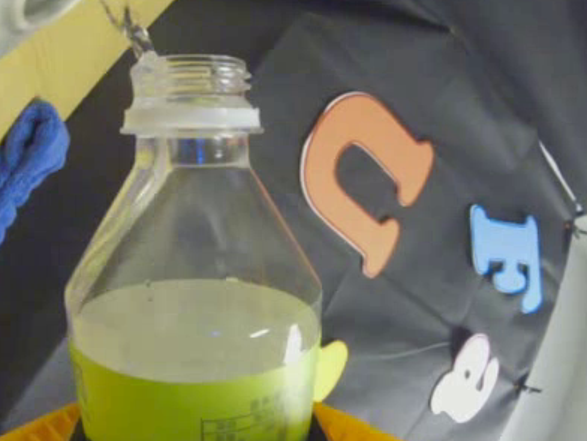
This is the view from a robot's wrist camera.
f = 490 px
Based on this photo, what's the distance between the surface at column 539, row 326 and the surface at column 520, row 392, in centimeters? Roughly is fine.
about 23 cm
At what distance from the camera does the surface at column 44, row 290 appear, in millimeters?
about 603 mm
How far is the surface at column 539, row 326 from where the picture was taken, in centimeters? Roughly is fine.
about 132 cm
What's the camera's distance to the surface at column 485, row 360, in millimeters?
about 1146 mm
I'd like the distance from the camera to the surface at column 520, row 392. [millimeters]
about 1268 mm
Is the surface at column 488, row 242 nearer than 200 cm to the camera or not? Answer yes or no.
yes
